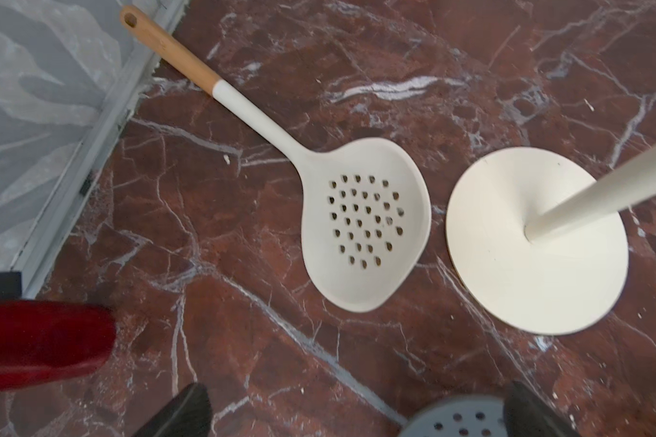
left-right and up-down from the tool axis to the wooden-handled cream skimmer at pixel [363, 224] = 0.4 centimeters right and 2.4 centimeters down.
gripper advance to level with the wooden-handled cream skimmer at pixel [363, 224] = 14.7 centimeters.
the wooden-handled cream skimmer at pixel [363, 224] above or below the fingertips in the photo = Above.
